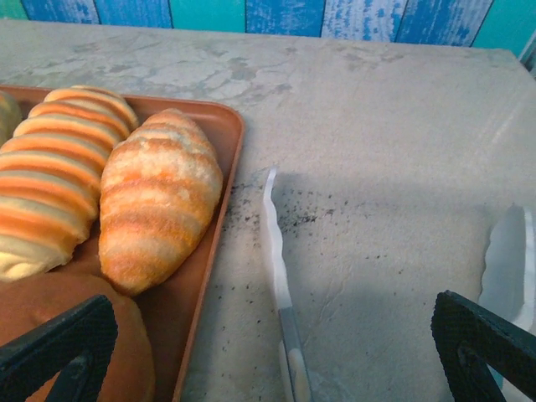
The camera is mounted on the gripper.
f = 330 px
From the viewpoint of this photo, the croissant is 16.9 centimetres away.
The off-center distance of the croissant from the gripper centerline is 5.9 centimetres to the left.
